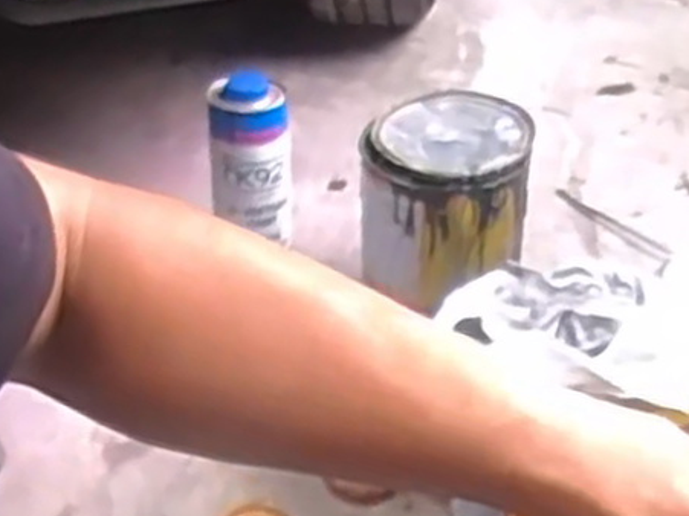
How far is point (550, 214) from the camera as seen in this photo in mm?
1291

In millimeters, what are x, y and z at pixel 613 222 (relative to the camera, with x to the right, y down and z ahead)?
(307, -41, 1297)

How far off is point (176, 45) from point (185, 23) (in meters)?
0.035

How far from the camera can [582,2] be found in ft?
5.867

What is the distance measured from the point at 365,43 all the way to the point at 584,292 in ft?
3.078

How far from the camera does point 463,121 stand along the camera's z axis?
109.5 cm

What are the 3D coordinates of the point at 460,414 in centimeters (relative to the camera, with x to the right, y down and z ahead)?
(3.8, 5.0, 36.9)

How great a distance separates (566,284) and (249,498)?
1.231ft

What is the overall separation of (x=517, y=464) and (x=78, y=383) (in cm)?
16.7

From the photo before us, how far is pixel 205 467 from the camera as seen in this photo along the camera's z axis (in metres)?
1.027

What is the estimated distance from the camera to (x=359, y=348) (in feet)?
1.254

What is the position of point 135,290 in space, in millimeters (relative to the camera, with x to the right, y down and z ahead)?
(-71, 11, 391)

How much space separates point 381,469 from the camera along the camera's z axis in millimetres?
386

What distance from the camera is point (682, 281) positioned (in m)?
1.014

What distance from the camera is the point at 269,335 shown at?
1.263 feet

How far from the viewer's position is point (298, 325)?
0.386 m
